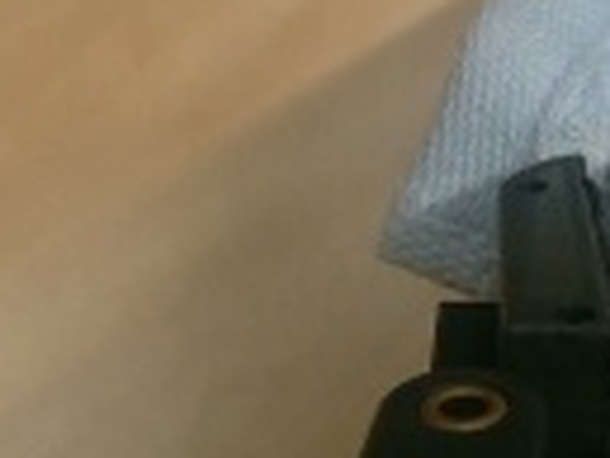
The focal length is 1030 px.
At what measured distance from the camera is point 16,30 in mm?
220

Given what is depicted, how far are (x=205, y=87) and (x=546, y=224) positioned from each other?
0.124 meters

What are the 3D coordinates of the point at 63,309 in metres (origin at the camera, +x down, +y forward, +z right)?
(0.014, 0.198, -0.042)

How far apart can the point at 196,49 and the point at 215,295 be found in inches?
2.09

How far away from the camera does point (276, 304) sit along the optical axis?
0.196 metres

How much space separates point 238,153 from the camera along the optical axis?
0.683 ft

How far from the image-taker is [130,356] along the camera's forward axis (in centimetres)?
19.4

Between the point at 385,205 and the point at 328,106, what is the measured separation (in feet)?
0.081

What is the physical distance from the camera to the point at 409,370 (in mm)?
190

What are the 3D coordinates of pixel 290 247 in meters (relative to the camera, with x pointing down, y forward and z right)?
(0.004, 0.200, -0.002)

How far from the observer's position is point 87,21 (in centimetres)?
22.0

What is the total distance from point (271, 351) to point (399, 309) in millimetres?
25

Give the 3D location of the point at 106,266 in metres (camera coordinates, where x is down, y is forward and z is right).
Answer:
(0.007, 0.200, -0.035)

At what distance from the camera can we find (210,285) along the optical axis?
198 mm

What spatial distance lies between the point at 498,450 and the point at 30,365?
0.453 feet

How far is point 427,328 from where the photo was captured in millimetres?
193

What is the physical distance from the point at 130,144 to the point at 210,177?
0.056ft

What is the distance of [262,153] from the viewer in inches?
8.19
